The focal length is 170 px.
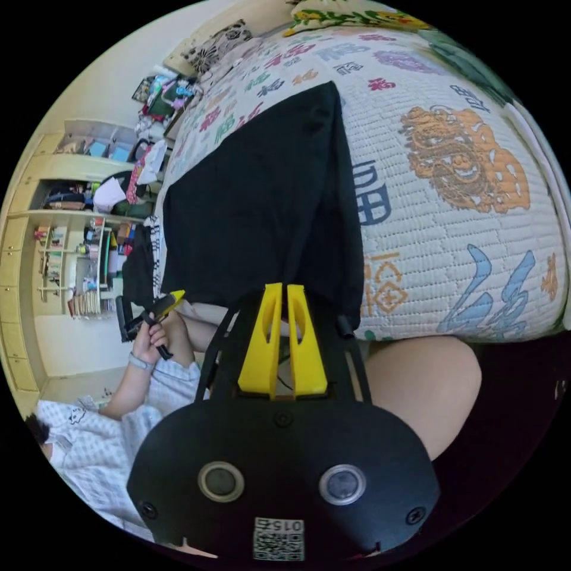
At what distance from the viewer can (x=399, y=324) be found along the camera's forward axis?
15.5 cm

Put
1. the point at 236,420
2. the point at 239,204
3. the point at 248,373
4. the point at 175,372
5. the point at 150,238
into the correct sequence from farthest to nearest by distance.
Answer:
the point at 150,238, the point at 175,372, the point at 239,204, the point at 248,373, the point at 236,420

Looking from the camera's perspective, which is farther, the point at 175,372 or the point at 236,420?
the point at 175,372

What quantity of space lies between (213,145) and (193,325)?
22.45 inches

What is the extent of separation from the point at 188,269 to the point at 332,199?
0.359 meters

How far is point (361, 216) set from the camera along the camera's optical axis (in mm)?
166

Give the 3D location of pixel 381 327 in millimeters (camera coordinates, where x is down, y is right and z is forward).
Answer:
(44, 109, 170)

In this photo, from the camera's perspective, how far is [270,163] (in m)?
0.216

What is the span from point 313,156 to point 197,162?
1.562 ft

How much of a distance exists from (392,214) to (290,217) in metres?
0.125

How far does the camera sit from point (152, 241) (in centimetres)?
55.0

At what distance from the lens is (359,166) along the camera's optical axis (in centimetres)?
16.1

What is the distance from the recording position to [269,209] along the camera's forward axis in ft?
0.746

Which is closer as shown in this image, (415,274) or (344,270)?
(415,274)

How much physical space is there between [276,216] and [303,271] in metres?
0.091

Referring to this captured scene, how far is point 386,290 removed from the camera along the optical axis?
155 mm

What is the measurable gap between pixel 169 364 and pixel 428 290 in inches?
21.59

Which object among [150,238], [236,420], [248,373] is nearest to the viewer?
[236,420]

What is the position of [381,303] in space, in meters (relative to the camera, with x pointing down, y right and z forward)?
(0.015, 0.101, 0.161)

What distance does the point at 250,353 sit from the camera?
0.232ft

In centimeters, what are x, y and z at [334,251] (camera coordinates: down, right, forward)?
(-4.3, 5.4, 18.1)

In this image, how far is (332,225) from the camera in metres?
0.180
